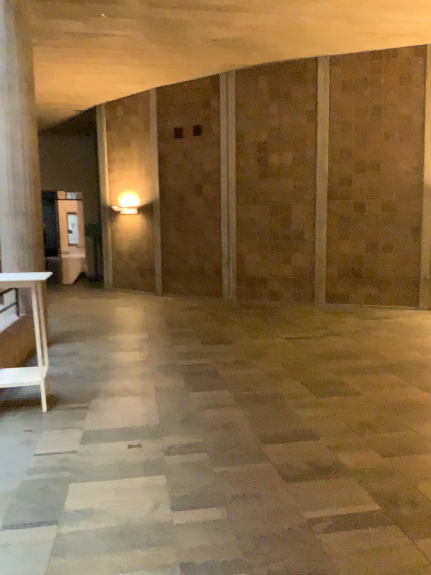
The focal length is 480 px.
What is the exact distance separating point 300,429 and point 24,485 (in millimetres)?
1999

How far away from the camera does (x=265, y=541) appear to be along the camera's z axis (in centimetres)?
240

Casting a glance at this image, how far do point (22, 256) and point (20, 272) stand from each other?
0.14 m

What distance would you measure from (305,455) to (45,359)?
2.50 meters

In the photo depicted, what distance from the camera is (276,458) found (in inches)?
129

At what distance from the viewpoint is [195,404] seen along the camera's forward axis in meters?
4.26

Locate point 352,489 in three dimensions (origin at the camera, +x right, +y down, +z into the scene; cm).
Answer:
(82, 124, 286)

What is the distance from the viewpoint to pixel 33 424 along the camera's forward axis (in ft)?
12.6

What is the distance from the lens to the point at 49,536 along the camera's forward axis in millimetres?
2461

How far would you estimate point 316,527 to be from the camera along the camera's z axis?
8.23 feet

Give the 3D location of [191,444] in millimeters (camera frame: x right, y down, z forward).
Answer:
(-173, 1187, 3484)

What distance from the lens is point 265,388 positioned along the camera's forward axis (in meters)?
4.66

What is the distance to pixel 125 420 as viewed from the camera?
392 cm

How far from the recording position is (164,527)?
2.53 metres

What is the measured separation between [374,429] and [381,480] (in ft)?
2.62

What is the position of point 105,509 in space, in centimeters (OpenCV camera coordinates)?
(-61, 128, 269)
